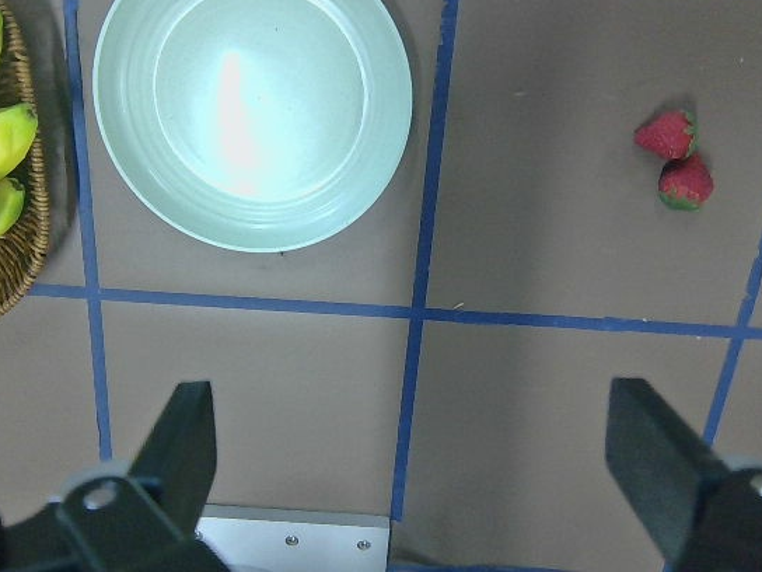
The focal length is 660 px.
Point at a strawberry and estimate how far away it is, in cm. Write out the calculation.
Position in the image: (670, 136)
Edges: (635, 135), (695, 135)
Apparent size = 695 - 635 = 60 px
Real size ≈ 3.5 cm
Distance from the camera = focal length · real size / apparent size = 660 · 3.5 / 60 = 38.5 cm
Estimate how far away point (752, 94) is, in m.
0.42
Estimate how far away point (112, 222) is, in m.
0.46
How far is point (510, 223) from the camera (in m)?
0.45
